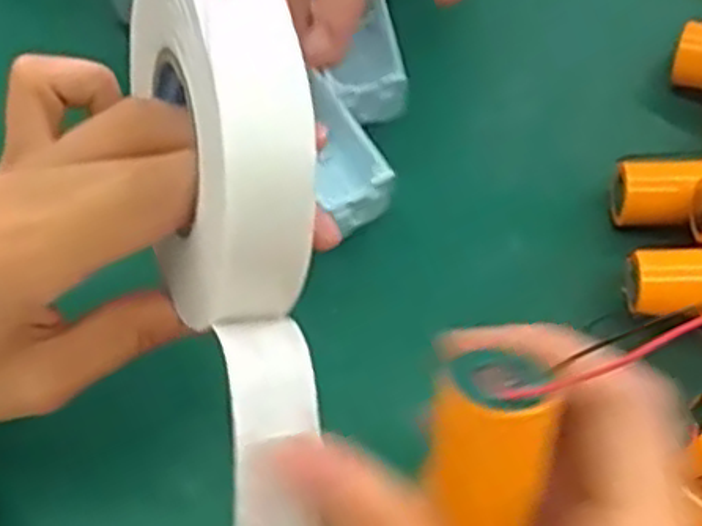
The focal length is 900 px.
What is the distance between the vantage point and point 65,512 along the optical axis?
11.88 inches

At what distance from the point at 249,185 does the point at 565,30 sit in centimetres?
21.7

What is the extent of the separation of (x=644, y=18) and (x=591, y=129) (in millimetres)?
49

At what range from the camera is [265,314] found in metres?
0.207

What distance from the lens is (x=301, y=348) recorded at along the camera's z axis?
0.676 ft

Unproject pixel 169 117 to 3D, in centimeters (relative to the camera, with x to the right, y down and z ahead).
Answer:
(-4.4, -3.5, 22.4)

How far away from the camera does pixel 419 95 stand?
351 mm

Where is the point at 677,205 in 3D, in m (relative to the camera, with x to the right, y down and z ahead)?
(0.112, -0.019, 0.316)

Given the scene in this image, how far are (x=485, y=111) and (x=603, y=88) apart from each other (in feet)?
0.147

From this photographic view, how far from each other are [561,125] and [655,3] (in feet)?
0.199

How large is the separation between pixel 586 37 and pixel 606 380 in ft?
0.704

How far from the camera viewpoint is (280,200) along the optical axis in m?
0.185

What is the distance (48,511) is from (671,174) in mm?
244

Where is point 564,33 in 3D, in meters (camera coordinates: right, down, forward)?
(0.081, -0.086, 0.358)

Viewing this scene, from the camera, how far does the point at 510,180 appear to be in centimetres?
34.5

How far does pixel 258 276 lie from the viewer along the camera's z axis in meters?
0.197

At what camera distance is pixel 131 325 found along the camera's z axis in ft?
0.763

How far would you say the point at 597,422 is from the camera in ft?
0.573
